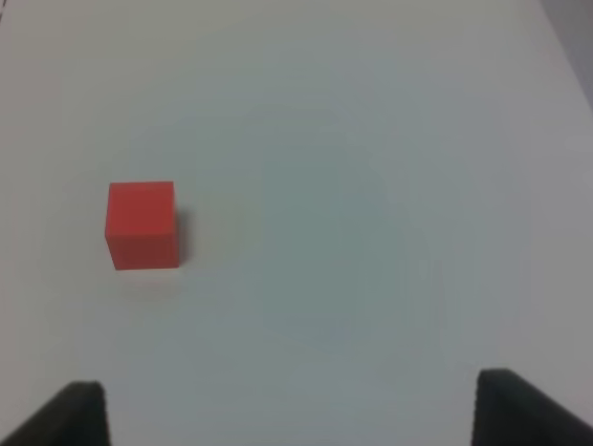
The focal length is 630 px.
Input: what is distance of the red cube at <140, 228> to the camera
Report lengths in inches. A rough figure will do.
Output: 15 in.
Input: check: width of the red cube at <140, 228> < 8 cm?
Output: Yes.
